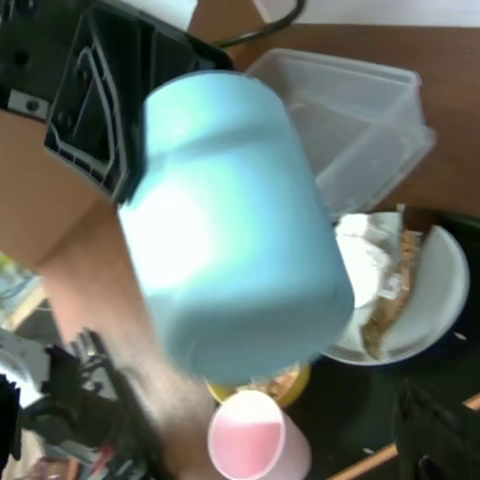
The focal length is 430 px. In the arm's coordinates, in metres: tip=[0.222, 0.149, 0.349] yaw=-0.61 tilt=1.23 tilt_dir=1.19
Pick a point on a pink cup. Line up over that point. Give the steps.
Pink cup: at (260, 451)
Where the gripper would land: below the picture
Gap right in the picture ≈ -0.137 m
Gap up in the picture ≈ 0.087 m
Picture right, in the arm's axes = (cos(yaw), sin(yaw)) = (cos(-0.61), sin(-0.61)) = (0.820, -0.573)
Picture up, in the arm's axes = (-sin(yaw), cos(yaw)) = (0.573, 0.820)
Move = gap right × picture right + gap up × picture up = -0.137 × (0.820, -0.573) + 0.087 × (0.573, 0.820) = (-0.062, 0.150) m
New position = tip + move = (0.222, 0.149) + (-0.062, 0.150) = (0.160, 0.299) m
Length of the move = √((-0.062)² + 0.150²) = 0.162 m
Lined up already (within 0.02 m)? 0.162 ≥ 0.02, so no
